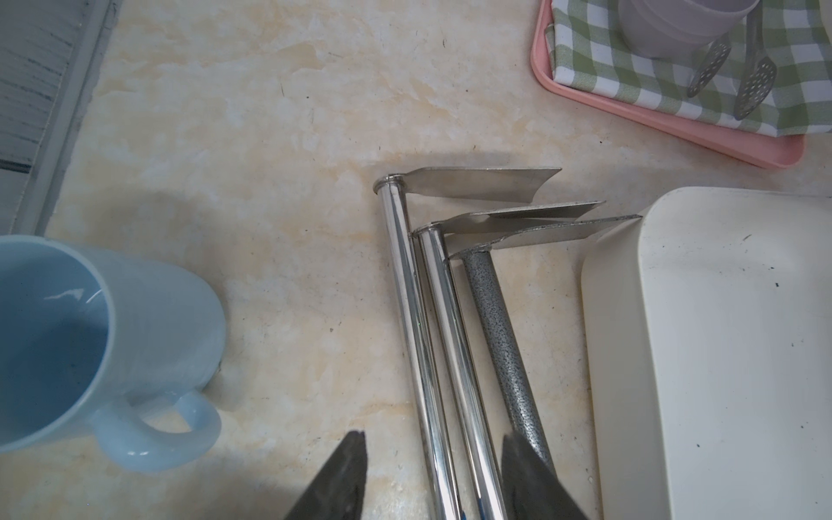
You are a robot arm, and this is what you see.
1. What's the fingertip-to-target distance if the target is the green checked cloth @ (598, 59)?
14.0 inches
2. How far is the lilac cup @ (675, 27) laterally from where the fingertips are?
Right 8.7 inches
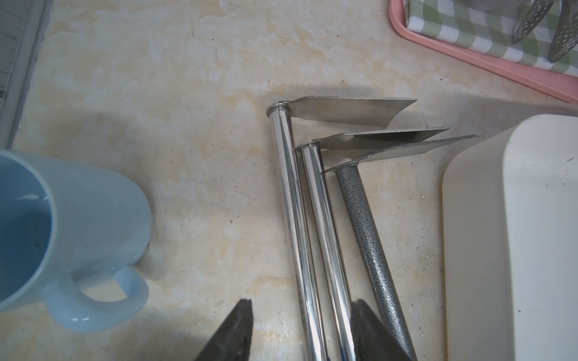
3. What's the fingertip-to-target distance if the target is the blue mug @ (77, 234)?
5.5 inches
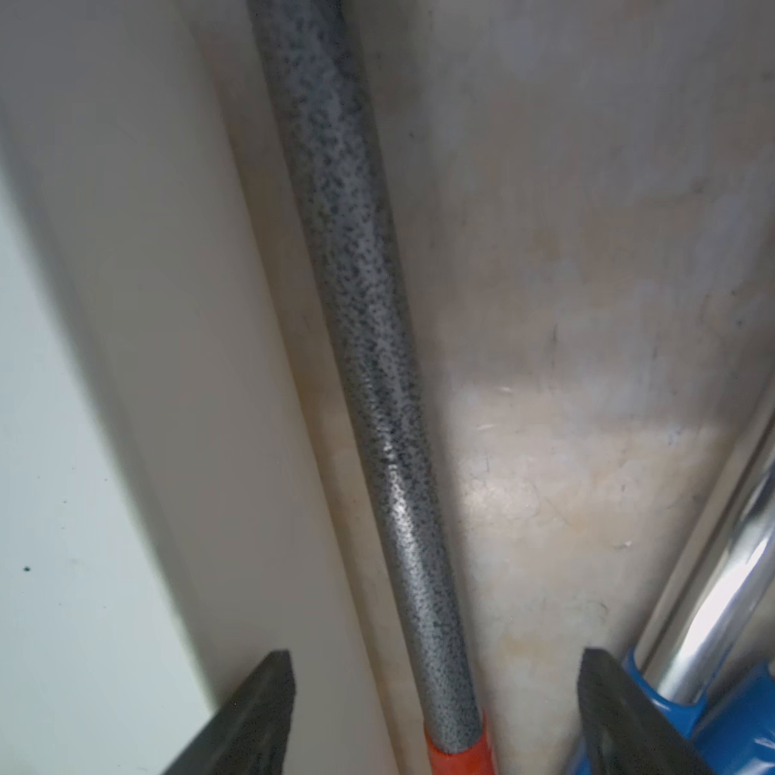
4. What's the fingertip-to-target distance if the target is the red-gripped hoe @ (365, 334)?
2.8 inches
